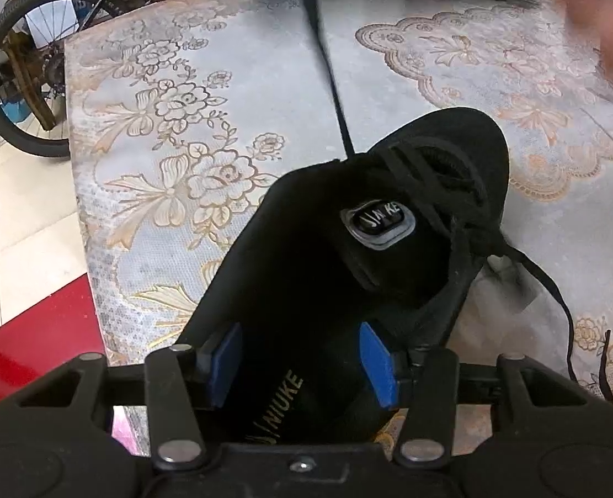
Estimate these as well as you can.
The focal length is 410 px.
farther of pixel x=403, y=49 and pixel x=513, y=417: pixel x=403, y=49
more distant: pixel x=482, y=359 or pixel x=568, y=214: pixel x=568, y=214
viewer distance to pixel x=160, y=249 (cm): 27
